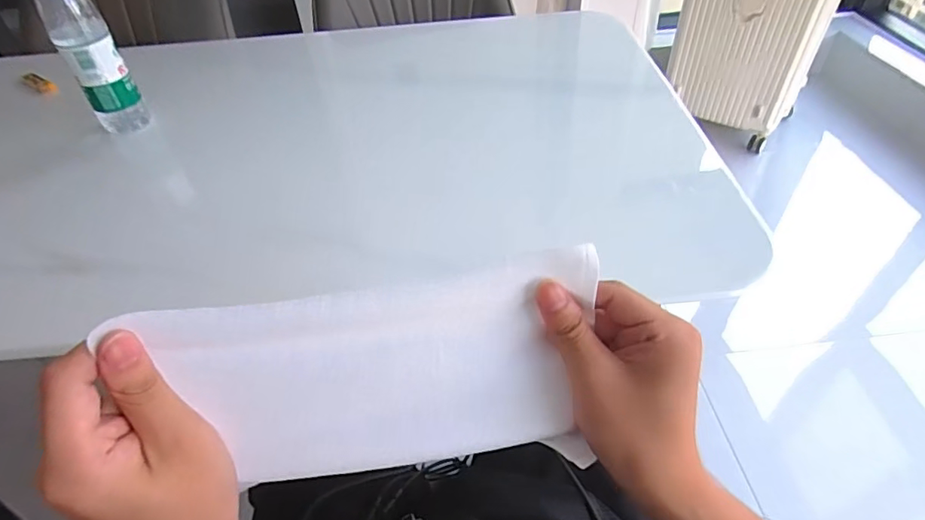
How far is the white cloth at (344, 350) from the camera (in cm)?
27.1
